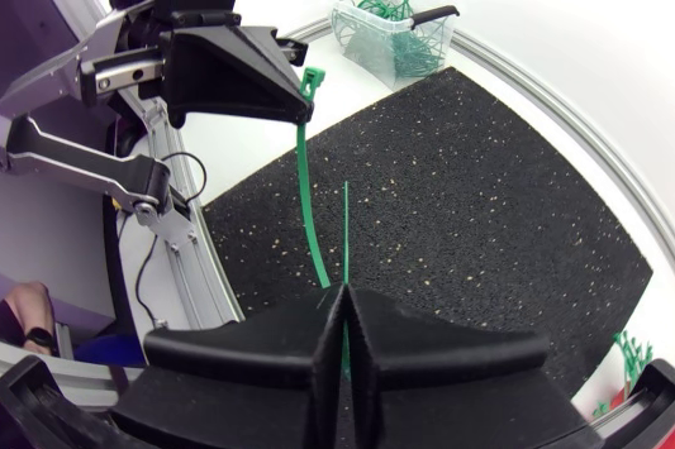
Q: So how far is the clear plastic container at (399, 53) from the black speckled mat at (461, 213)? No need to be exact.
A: I'd say 0.30 m.
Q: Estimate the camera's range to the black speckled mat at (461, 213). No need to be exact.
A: I'd say 0.40 m.
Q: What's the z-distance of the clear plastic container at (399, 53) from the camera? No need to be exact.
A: Looks like 0.45 m.
